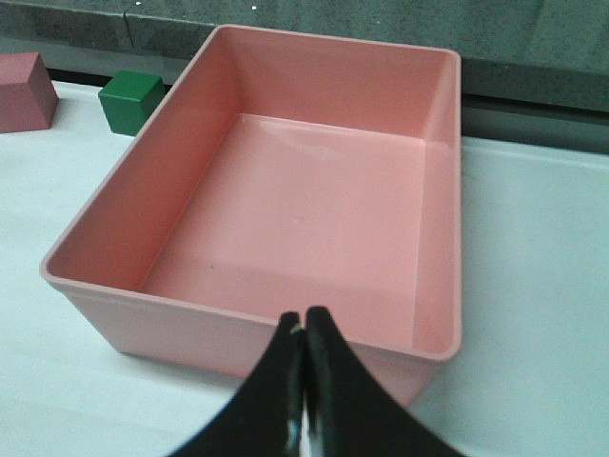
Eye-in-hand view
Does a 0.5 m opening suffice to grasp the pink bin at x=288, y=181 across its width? Yes
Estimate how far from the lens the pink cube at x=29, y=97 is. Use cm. Approx. 48.5 cm
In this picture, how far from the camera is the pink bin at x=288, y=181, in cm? Approx. 46.6 cm
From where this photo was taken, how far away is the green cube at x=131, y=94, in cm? Approx. 48.0 cm
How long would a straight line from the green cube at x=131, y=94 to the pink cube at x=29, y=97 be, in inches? Approx. 4.2 in
